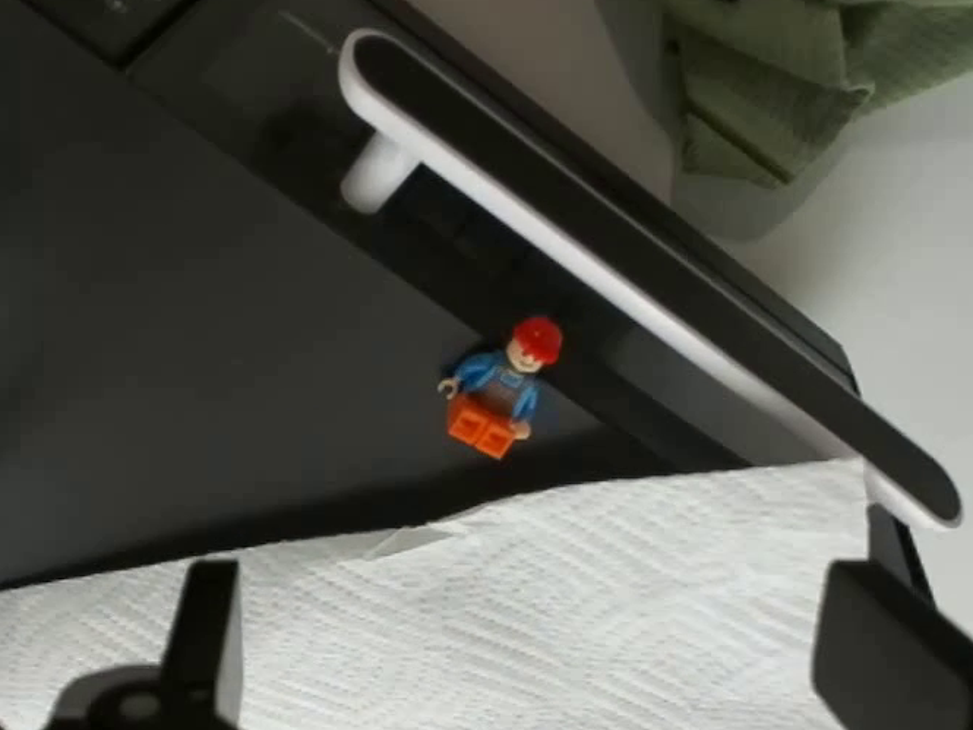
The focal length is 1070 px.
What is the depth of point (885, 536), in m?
0.340
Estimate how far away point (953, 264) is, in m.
0.451
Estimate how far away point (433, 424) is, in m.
0.287
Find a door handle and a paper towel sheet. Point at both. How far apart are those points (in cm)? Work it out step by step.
Door handle: pixel (445, 130), depth ≈ 24.4 cm
Paper towel sheet: pixel (536, 654), depth ≈ 31.9 cm
Offset across the image ≈ 13.6 cm
Depth offset = 31.9 − 24.4 = 7.5 cm
Straight-line distance = √(offset across the image² + depth offset²) = √(13.6² + 7.5²) = 15.5 cm
